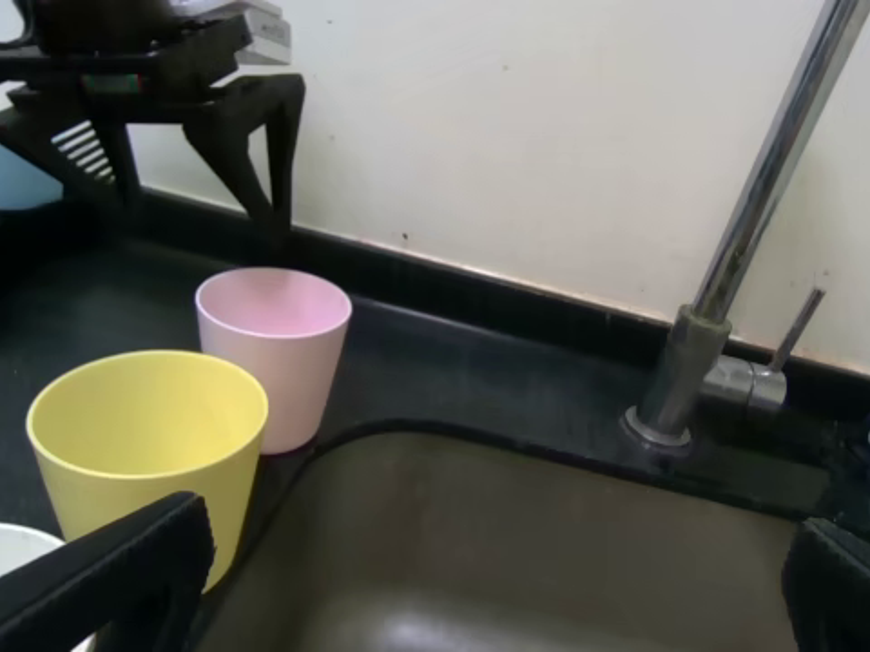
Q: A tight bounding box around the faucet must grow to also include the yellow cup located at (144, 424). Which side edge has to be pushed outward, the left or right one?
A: Left.
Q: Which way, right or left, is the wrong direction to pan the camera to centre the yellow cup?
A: Right.
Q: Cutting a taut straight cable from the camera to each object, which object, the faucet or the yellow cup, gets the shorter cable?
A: The yellow cup.
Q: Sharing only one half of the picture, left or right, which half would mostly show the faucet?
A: Right.
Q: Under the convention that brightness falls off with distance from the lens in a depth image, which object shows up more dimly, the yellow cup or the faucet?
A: The faucet.
